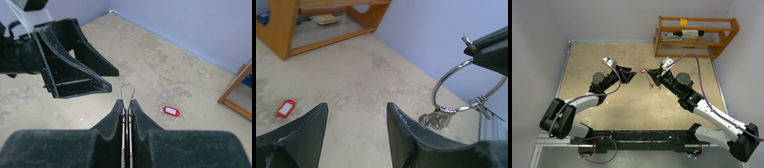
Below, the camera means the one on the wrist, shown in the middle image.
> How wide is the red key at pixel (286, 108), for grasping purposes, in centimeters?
2.3 cm, roughly.
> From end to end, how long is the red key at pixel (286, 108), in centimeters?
Somewhere around 4.5 cm.
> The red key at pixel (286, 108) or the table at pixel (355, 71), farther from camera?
the table
